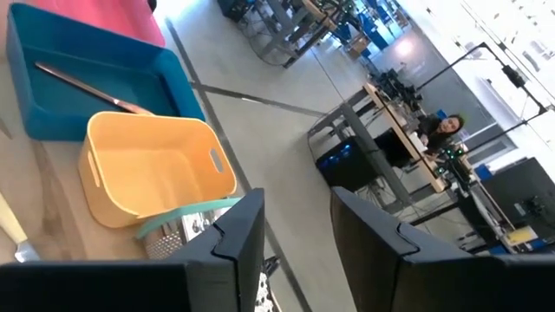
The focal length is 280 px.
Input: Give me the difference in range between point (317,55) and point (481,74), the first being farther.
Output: Around 2.16 m
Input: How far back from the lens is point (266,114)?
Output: Around 2.72 m
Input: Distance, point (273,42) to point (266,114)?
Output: Around 1.13 m
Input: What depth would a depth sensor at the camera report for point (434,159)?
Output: Around 2.72 m
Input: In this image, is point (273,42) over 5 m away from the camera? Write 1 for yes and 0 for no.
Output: 0
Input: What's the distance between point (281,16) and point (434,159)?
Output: Around 2.26 m
